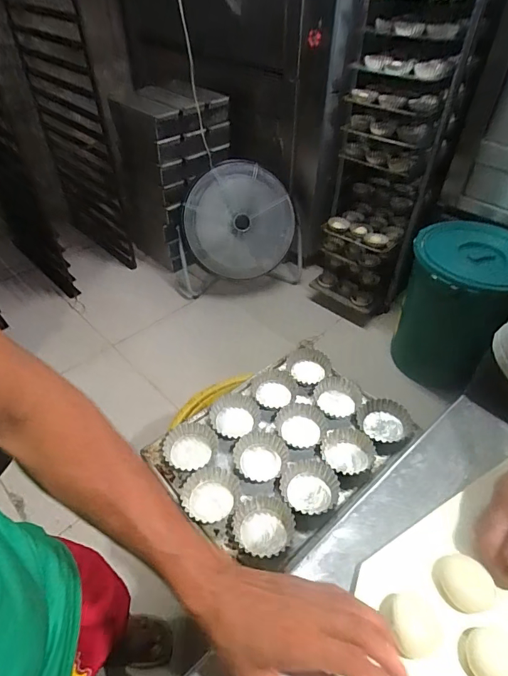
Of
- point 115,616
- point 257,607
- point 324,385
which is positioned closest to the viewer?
point 257,607

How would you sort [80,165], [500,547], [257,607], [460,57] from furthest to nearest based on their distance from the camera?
[80,165] → [460,57] → [500,547] → [257,607]

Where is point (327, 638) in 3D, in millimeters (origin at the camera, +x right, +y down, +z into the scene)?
(57, 232, 313)

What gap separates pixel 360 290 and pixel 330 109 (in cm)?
75.3

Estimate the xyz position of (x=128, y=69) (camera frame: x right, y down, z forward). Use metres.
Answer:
(-0.622, -1.340, 2.011)

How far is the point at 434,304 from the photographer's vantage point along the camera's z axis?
1.552m

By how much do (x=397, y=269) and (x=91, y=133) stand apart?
1465mm

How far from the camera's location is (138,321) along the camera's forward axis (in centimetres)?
182.1

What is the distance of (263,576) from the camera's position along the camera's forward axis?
0.361 m

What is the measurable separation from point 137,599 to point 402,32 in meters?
1.788

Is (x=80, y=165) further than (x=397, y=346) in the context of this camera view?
Yes

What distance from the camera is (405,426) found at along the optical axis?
30.76 inches

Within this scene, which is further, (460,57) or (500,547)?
(460,57)

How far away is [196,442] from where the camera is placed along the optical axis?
0.774 metres

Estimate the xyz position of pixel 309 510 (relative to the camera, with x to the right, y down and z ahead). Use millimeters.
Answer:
(94, 292, 683)

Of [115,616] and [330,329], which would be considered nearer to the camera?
[115,616]

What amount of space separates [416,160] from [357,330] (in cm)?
72.8

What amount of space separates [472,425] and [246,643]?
0.411 m

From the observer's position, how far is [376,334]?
5.906 feet

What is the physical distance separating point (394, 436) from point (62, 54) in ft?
5.987

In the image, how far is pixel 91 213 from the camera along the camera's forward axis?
210.5cm

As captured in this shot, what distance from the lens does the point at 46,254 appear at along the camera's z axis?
6.365ft

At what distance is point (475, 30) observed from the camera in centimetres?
116.9
